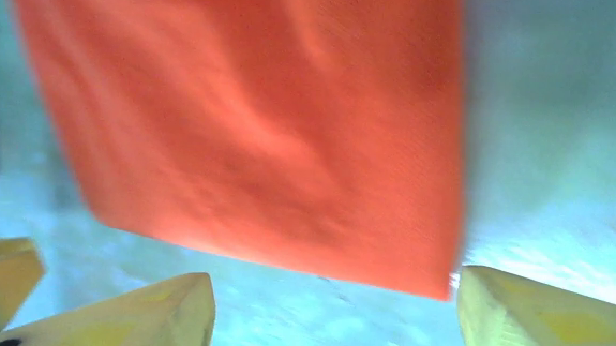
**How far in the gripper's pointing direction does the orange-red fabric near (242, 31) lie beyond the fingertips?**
3.8 inches.

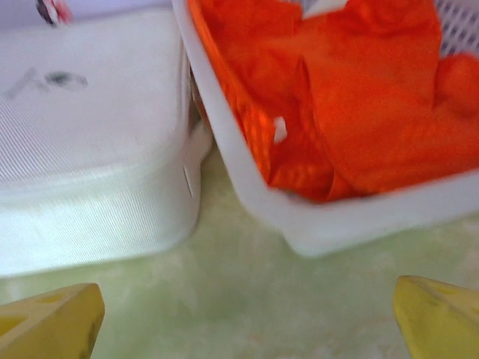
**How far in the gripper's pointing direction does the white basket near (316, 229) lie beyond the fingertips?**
1.0 inches.

